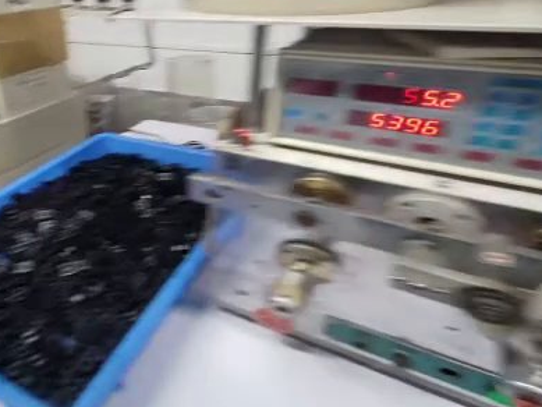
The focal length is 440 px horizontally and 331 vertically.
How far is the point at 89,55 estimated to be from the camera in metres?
1.70

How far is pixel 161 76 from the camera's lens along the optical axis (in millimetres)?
1742

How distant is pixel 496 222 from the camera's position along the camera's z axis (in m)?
0.37

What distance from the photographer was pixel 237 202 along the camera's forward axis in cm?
39.6
